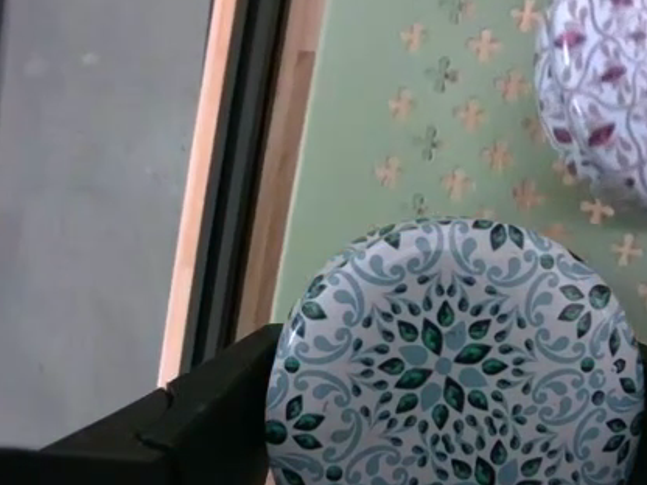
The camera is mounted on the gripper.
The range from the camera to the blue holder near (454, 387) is 0.08 m.
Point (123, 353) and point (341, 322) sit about 1.32 m from each other.
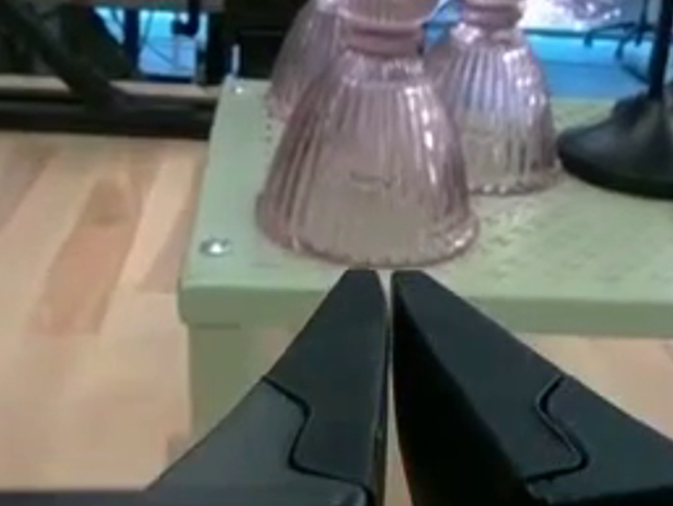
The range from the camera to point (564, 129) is 0.38 m.
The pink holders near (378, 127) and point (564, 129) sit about 0.17 m from each other.
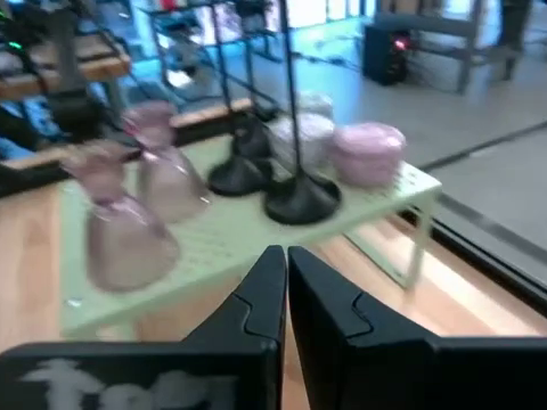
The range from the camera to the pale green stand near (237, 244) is 0.28 m.
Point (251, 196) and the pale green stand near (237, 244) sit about 0.07 m from each other.
